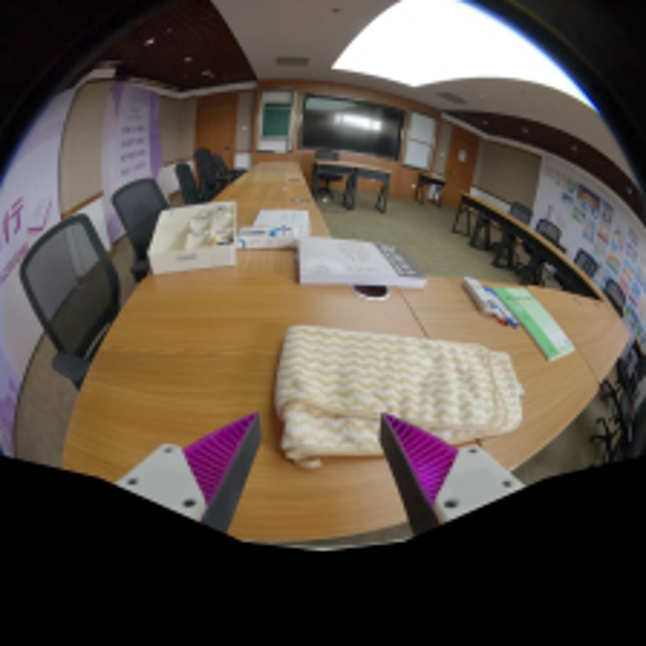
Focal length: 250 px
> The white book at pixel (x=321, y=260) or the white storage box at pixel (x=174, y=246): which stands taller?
The white storage box.
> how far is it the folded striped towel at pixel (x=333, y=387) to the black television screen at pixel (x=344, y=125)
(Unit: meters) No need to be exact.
5.90 m.
